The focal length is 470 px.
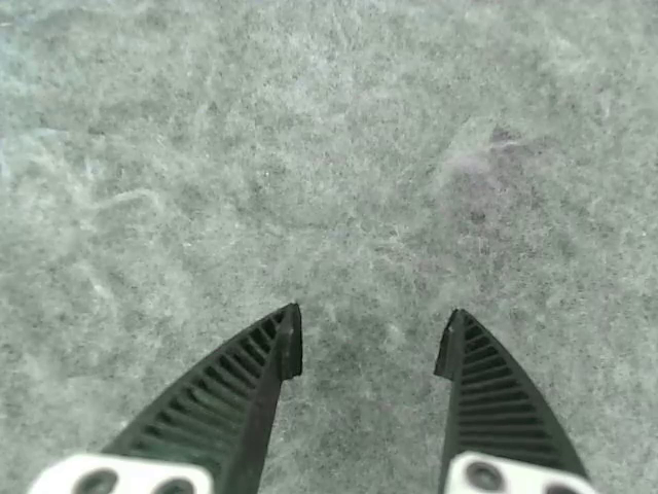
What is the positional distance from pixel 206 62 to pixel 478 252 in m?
0.104

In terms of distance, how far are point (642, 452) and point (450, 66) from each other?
0.137 meters

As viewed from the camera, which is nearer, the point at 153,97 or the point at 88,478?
the point at 88,478

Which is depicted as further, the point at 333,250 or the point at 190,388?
the point at 333,250

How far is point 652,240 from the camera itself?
15.5 cm

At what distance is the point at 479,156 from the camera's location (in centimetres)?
15.2

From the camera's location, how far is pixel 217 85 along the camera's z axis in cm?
14.5

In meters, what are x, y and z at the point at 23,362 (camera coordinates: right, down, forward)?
(-0.082, 0.033, 0.128)

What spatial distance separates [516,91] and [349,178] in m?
0.065

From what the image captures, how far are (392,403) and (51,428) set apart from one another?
9.5cm

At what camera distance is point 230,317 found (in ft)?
0.446

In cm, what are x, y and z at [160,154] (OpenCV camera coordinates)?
(-4.9, -2.6, 14.0)

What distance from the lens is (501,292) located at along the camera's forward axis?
5.78 inches

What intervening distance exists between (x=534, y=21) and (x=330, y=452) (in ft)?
0.509

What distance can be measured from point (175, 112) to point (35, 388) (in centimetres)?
8.7

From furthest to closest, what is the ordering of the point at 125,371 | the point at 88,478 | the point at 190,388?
the point at 125,371
the point at 190,388
the point at 88,478

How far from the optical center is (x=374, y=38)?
153mm

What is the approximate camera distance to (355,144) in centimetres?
14.8

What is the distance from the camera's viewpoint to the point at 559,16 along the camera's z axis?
162mm

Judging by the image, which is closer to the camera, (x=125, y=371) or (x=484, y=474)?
(x=484, y=474)

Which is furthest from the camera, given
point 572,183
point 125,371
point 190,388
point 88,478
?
point 572,183

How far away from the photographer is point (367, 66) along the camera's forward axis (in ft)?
0.498

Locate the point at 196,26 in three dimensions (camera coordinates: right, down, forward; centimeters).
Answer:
(-4.0, -6.8, 14.7)
